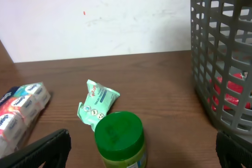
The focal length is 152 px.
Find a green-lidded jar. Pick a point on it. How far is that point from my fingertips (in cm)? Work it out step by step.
Where the fingertips would meet: pixel (140, 138), depth: about 9.5 cm
Green-lidded jar: pixel (119, 133), depth: about 20.1 cm
Ahead = object depth - fingertip depth = 20.1 - 9.5 = 10.6 cm
Right of the fingertips: about -2.9 cm
Down from the fingertips: about 3.1 cm
Distance = sqrt(ahead^2 + right^2 + down^2) = sqrt(10.6^2 + (-2.9)^2 + 3.1^2) = 11.4 cm
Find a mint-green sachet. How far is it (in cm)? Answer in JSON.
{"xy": [97, 103], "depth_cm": 31.5}
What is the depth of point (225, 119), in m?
0.260
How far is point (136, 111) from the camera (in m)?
0.347
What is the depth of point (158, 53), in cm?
60.7
